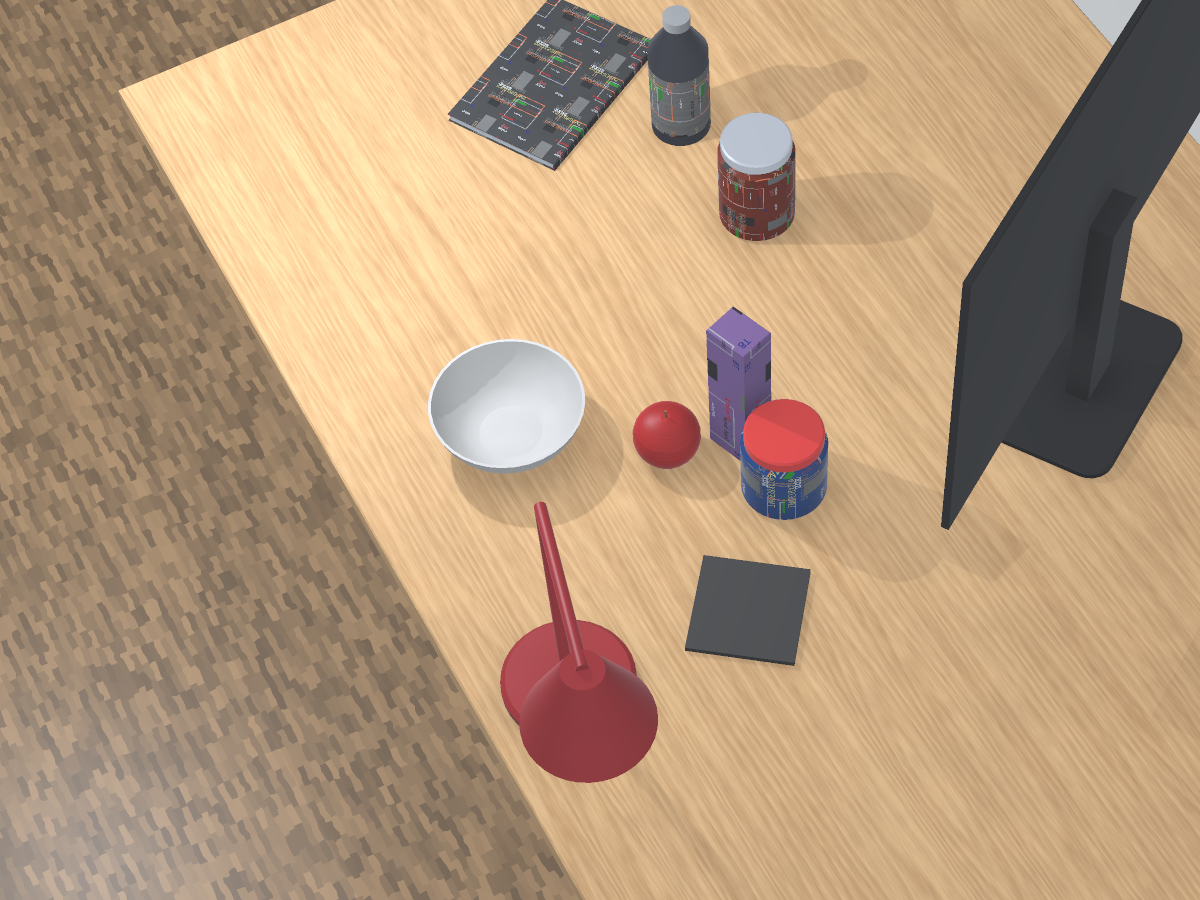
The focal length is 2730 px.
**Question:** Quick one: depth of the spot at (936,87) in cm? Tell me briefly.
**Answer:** The spot at (936,87) lies at roughly 307cm from the camera.

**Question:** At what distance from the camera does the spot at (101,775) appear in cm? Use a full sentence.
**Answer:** From the look of it, the spot at (101,775) is 367cm from the camera.

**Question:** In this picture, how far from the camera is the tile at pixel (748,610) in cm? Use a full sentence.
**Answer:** From the lens, the tile at pixel (748,610) is about 270cm away.

